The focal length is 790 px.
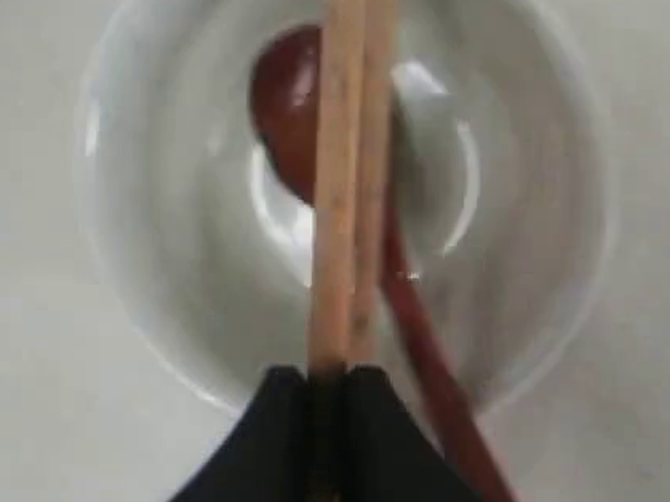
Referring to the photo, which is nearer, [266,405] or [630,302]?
[266,405]

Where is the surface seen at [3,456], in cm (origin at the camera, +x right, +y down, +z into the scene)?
(-11.6, 7.2, 27.6)

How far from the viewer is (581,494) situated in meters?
0.236

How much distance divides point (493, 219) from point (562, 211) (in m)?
0.032

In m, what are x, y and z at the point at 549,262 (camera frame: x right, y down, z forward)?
(0.051, 0.003, 0.192)

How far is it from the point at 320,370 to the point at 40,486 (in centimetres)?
19.9

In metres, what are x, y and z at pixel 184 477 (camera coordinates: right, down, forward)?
(-0.050, 0.075, 0.262)

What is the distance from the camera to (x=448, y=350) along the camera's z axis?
20.8cm

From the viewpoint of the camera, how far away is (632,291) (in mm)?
226

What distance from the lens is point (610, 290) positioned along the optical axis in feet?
0.745

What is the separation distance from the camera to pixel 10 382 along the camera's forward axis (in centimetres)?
27.2

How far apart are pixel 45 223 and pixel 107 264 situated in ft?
0.241

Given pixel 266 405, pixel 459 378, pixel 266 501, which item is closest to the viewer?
pixel 266 501

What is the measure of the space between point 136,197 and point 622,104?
13.5cm

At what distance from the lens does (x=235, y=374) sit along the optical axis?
20.5 centimetres

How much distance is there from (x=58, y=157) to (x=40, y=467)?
10.8 cm

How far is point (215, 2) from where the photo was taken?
0.202m

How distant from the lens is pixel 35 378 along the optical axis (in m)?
0.269

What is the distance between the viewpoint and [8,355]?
0.887 feet

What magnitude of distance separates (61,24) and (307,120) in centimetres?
9.8

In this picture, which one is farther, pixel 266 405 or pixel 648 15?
pixel 648 15

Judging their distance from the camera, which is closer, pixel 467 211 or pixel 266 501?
pixel 266 501

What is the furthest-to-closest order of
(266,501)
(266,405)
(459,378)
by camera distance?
1. (459,378)
2. (266,405)
3. (266,501)
